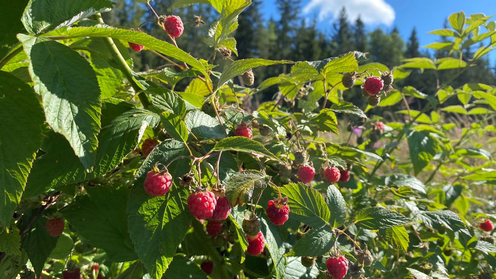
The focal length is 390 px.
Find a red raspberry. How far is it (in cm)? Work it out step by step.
Pixel: (157, 182)
Edges: (147, 193), (167, 171)
Span in the image = √((167 − 147)² + (193 − 171)²) = 30 px
Actual span ≈ 1.8 cm
Distance = focal length × actual span ÷ span in the image = 390 × 1.8 ÷ 30 = 23.4 cm
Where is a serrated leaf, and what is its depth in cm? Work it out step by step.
Pixel: (66, 93)
Edges: (41, 37), (93, 163)
Span in the image = √((93 − 41)² + (163 − 37)²) = 136 px
Actual span ≈ 7.0 cm
Distance = focal length × actual span ÷ span in the image = 390 × 7.0 ÷ 136 = 20.1 cm
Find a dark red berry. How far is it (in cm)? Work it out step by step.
Pixel: (202, 204)
Edges: (193, 216), (211, 192)
Span in the image = √((211 − 193)² + (216 − 192)²) = 30 px
Actual span ≈ 1.8 cm
Distance = focal length × actual span ÷ span in the image = 390 × 1.8 ÷ 30 = 23.4 cm
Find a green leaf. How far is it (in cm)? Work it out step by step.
Pixel: (139, 40)
Edges: (68, 30), (204, 67)
Span in the image = √((204 − 68)² + (67 − 30)²) = 141 px
Actual span ≈ 7.9 cm
Distance = focal length × actual span ÷ span in the image = 390 × 7.9 ÷ 141 = 21.9 cm
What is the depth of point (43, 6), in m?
0.214
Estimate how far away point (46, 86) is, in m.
0.193
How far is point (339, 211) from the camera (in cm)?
31.5
